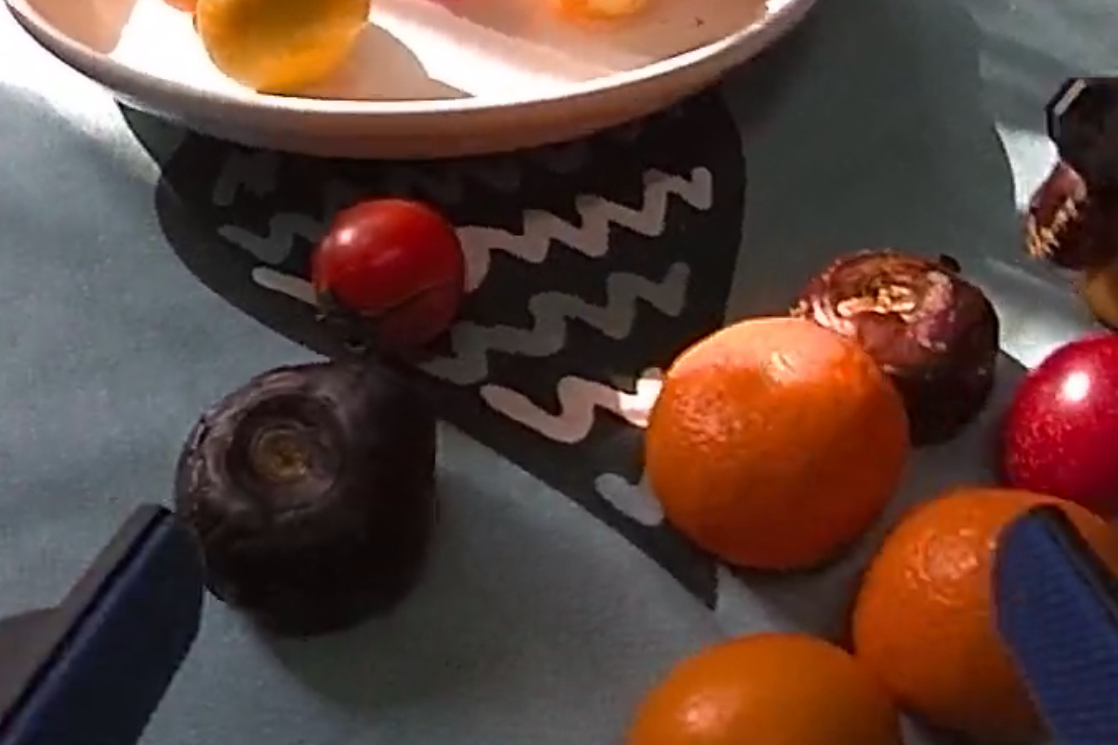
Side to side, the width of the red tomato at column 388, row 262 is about 1.2 inches.
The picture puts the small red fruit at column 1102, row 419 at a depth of 6.4 inches.
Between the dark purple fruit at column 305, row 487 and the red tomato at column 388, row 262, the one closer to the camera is the dark purple fruit.
